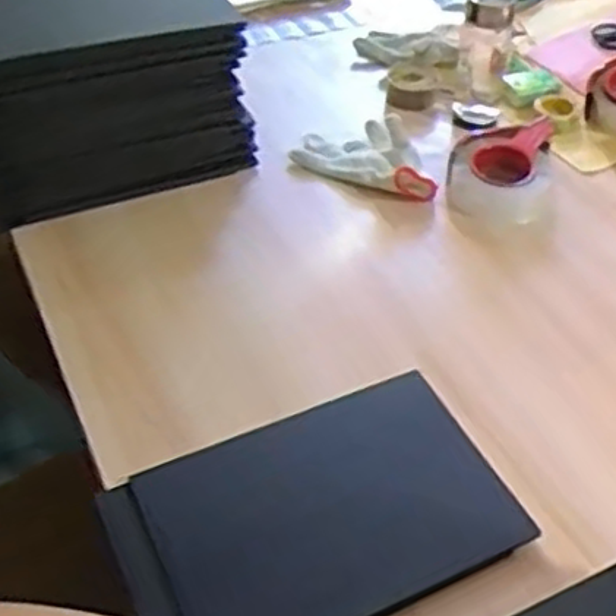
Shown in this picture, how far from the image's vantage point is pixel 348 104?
1.288 metres

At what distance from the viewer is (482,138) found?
1171 millimetres

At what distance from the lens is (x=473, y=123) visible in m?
1.264

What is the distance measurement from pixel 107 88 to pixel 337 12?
0.599 m

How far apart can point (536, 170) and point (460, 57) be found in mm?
262

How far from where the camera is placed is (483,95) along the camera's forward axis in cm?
125.1

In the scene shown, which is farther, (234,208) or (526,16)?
(526,16)

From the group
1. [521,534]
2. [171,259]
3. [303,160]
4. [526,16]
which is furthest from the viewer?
[526,16]

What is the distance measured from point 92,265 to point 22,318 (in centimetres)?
48.1

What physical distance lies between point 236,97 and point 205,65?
0.057 metres

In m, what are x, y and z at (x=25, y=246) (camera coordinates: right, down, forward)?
(-0.318, -0.070, 1.076)

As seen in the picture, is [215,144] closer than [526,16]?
Yes

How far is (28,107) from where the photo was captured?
3.538 ft

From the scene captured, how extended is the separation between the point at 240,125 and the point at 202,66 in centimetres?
8.9

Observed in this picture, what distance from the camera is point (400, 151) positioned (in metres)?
1.148

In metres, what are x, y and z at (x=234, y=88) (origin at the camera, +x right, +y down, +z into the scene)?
(-0.091, -0.273, 1.156)

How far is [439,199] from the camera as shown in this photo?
1.148 m

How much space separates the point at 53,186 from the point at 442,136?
0.516 metres

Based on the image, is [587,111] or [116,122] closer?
[116,122]

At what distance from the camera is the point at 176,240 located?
3.597ft

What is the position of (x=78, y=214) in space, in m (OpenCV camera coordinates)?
(-0.268, -0.110, 1.107)

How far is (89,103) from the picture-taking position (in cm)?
109.8

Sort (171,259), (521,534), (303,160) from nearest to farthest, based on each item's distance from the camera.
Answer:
(521,534) < (171,259) < (303,160)
